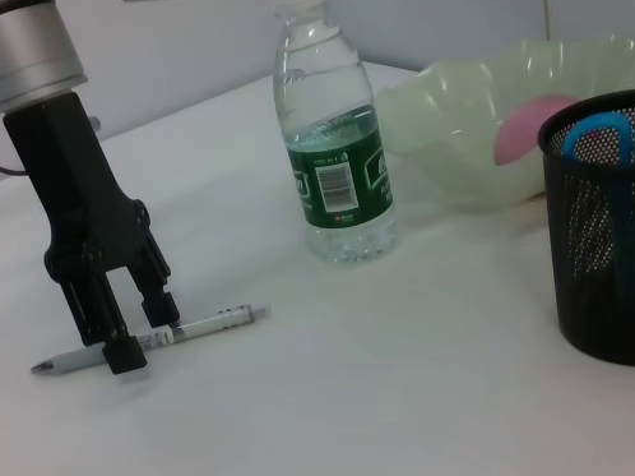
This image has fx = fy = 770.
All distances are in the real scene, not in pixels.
- How distant is pixel (203, 282) from pixel (131, 318)?
- 5 cm
- How distant is the pen at (149, 338) from pixel (417, 133)?
- 28 cm
- How distant is pixel (524, 333) from pixel (170, 198)?
- 38 cm
- How distant is pixel (128, 410) from pixel (138, 35)?
- 57 cm
- The pen at (149, 338) — depth?
- 46 cm
- Compute the depth of pixel (203, 282) in camera coordinates.
- 53 cm
